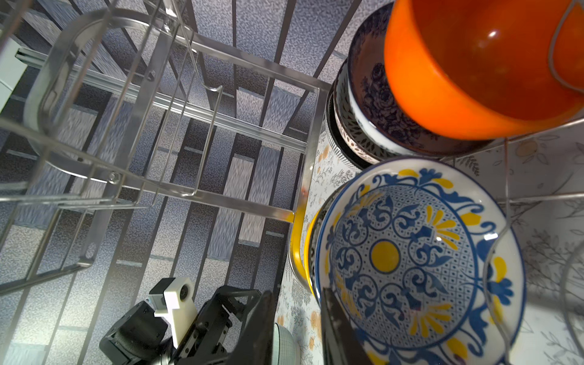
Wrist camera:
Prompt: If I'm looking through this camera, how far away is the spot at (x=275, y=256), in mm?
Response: Roughly 768 mm.

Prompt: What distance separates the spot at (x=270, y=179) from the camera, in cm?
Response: Roughly 80.4 cm from the viewpoint.

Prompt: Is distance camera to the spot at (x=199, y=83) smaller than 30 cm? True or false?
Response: false

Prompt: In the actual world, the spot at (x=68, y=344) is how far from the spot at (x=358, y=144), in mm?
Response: Straight line: 927 mm.

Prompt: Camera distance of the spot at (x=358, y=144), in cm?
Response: Maybe 16.6 cm.

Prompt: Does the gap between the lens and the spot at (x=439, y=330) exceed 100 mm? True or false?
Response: true

